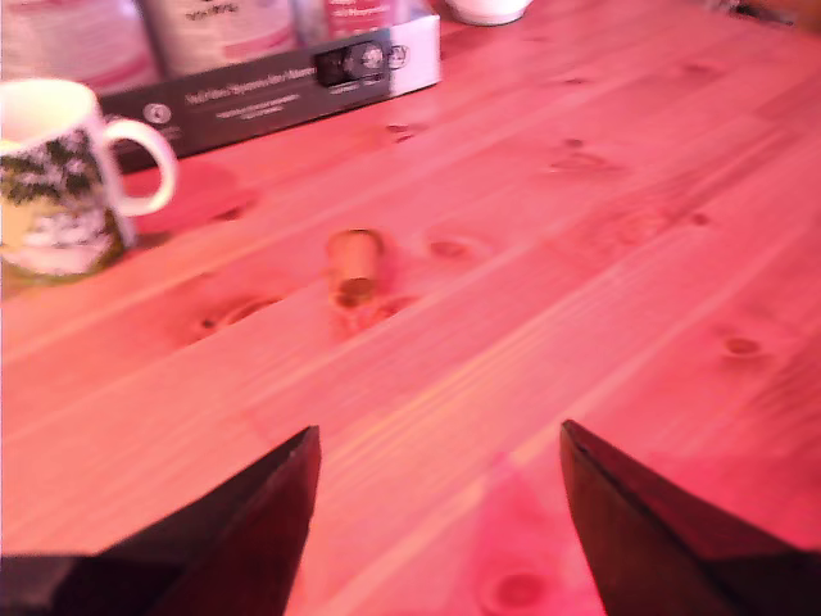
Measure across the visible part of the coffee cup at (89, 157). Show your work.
Actual size ~ 9.4 cm
Endpoints: (89, 89), (89, 273)
Size in pixels = 273 - 89 = 184 px
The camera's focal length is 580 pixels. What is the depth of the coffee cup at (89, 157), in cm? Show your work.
Depth = focal length * actual size / size in pixels = 580 * 9.4 / 184 = 29.6 cm
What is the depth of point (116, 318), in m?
0.288
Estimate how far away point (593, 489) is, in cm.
10.5
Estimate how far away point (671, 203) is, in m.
0.352
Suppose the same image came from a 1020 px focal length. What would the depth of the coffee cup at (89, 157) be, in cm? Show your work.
Depth = focal length * actual size / size in pixels = 1020 * 9.4 / 184 = 52.1 cm
